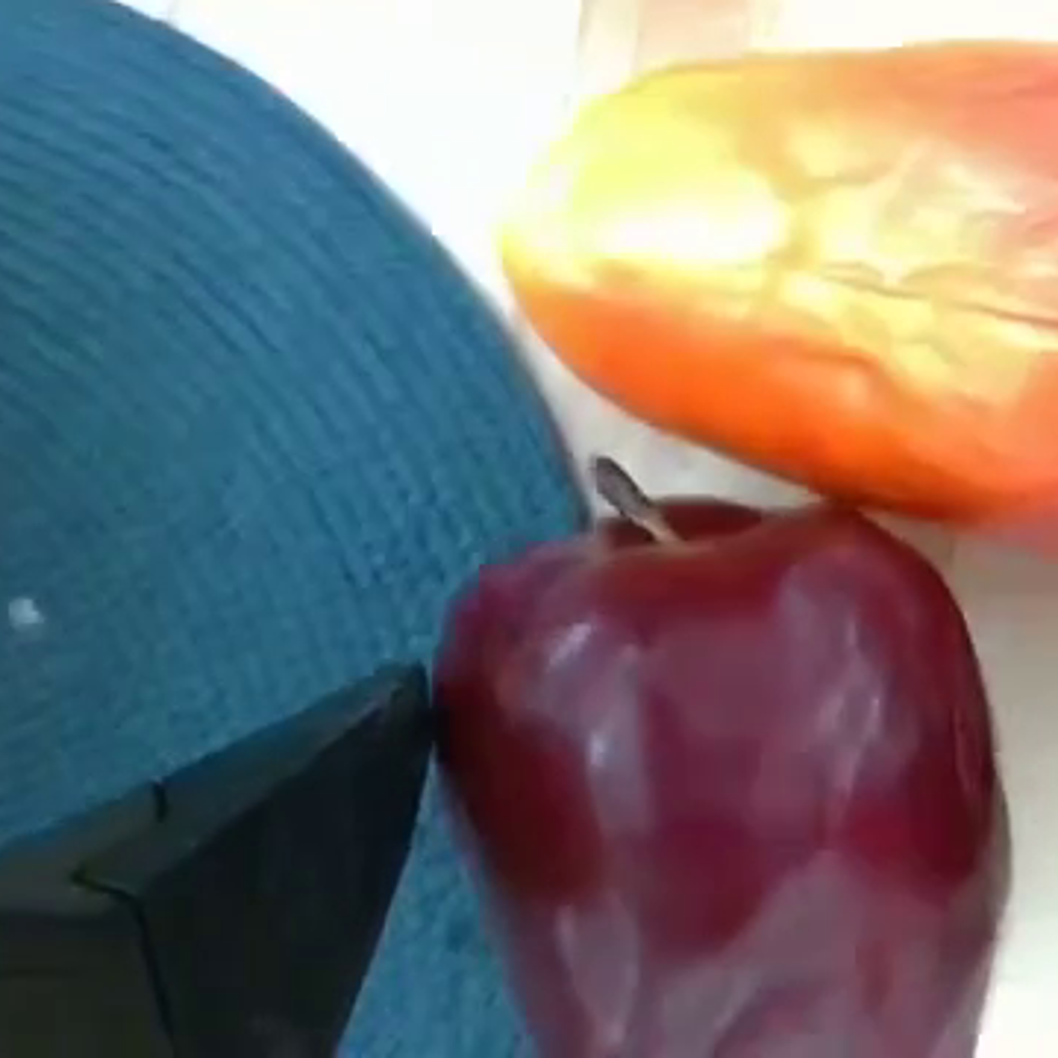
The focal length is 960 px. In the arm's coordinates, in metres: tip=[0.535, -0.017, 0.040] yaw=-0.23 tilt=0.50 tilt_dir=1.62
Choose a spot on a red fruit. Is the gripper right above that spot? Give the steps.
Red fruit: at (721, 777)
Spot straight below the gripper: (763, 704)
Gap right in the picture ≈ -0.004 m
Gap up in the picture ≈ -0.007 m
Picture right, in the arm's axes = (cos(yaw), sin(yaw)) = (cos(-0.23), sin(-0.23)) = (0.974, -0.228)
Picture up, in the arm's axes = (-sin(yaw), cos(yaw)) = (0.228, 0.974)
Move = gap right × picture right + gap up × picture up = -0.004 × (0.974, -0.228) + (-0.007) × (0.228, 0.974) = (-0.005, -0.006) m
New position = tip + move = (0.535, -0.017) + (-0.005, -0.006) = (0.530, -0.023) m
Length of the move = √((-0.005)² + (-0.006)²) = 0.008 m
Lined up (within 0.02 m)? 0.008 < 0.02, so yes
